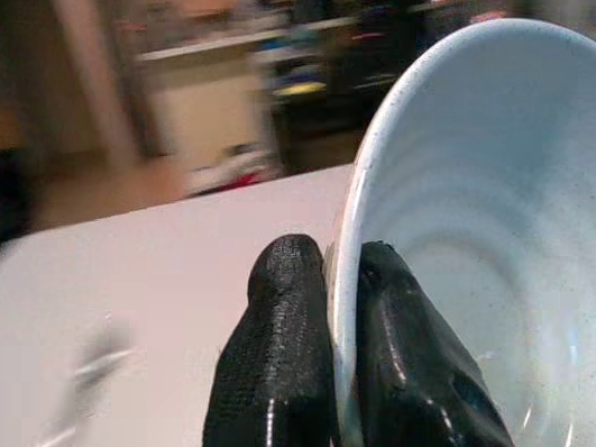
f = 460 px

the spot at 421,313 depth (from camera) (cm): 6.7
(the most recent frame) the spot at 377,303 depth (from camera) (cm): 7.0
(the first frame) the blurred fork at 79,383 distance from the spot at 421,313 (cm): 42.4
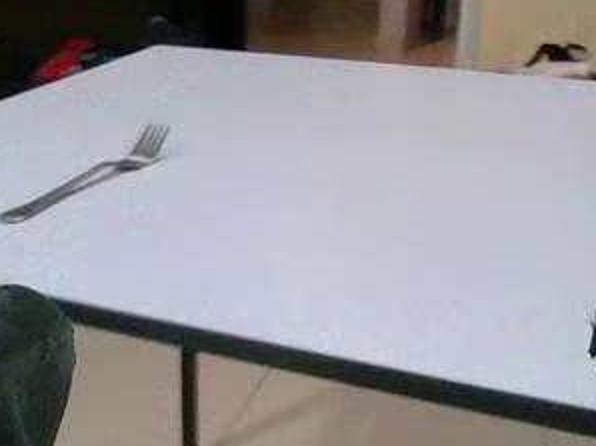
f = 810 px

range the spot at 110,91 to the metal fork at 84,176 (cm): 26.5
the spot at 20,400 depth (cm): 8.4
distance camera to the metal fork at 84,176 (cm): 62.5
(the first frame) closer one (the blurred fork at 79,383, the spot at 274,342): spot at 274,342
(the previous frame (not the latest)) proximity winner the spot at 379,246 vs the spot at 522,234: spot at 379,246
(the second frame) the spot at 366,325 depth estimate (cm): 44.5
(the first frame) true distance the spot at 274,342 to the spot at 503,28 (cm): 8.1
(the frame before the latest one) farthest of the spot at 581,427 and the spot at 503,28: spot at 581,427
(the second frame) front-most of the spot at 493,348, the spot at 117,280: spot at 493,348
